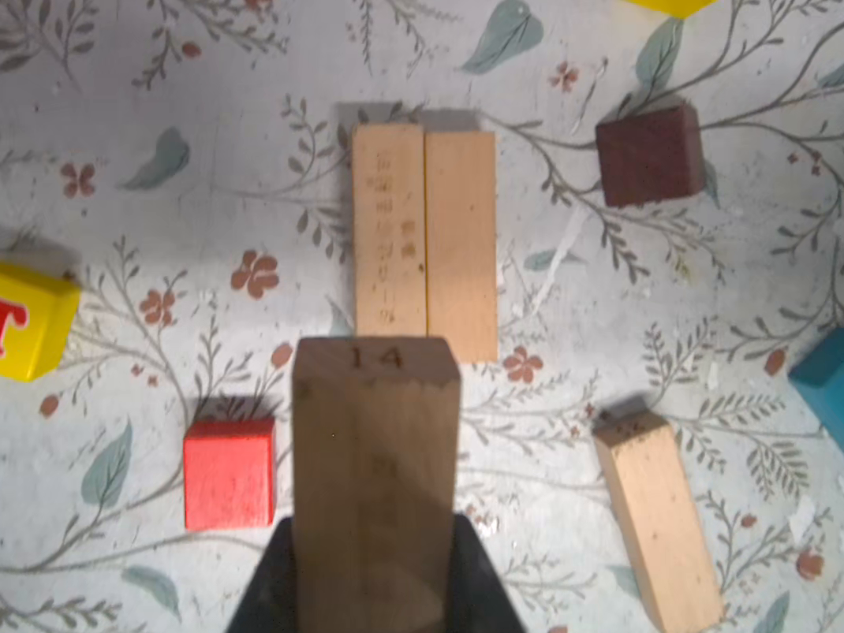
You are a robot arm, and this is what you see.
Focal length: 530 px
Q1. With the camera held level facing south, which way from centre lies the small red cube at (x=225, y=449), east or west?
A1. East.

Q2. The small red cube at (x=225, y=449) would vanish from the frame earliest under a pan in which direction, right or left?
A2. Right.

